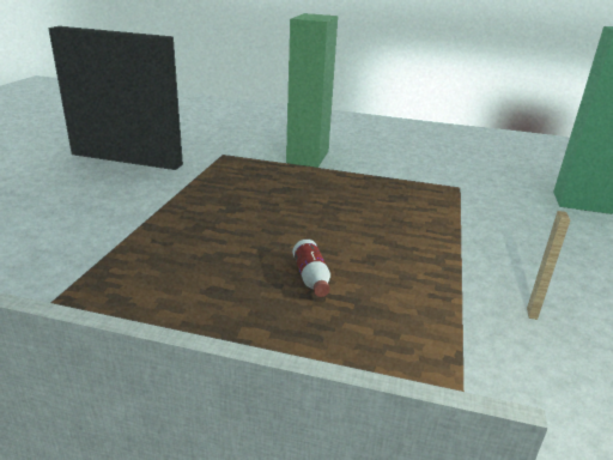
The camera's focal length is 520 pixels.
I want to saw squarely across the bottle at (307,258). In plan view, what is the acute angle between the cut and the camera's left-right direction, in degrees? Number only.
14
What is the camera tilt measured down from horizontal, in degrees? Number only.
29
